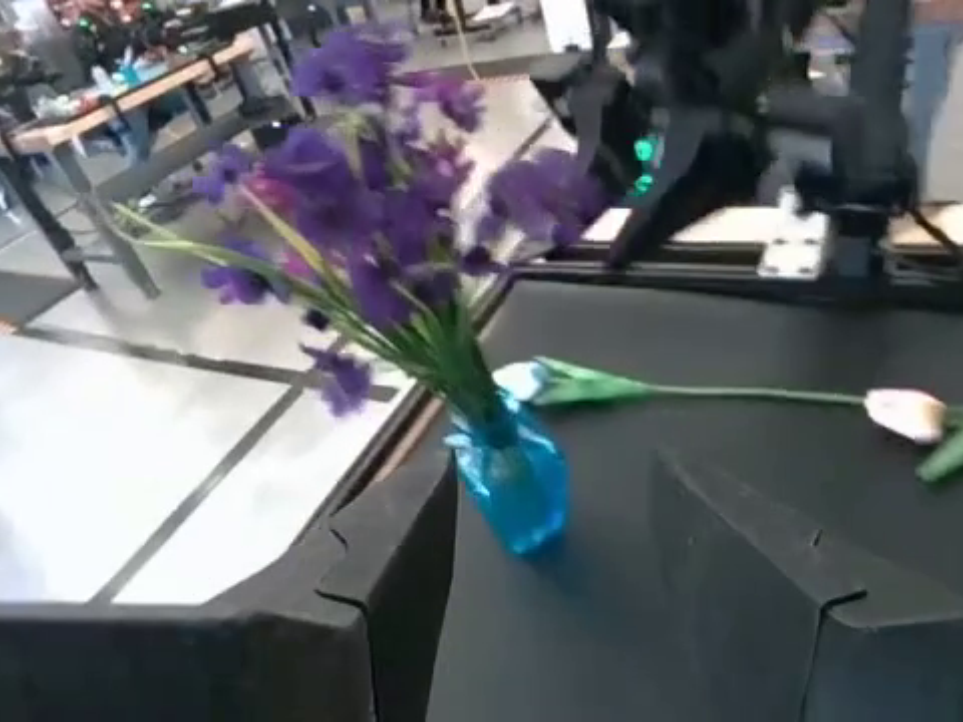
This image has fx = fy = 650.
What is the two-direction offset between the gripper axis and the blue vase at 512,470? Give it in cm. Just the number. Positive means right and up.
-0.4, -15.8
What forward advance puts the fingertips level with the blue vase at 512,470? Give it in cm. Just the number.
28.8
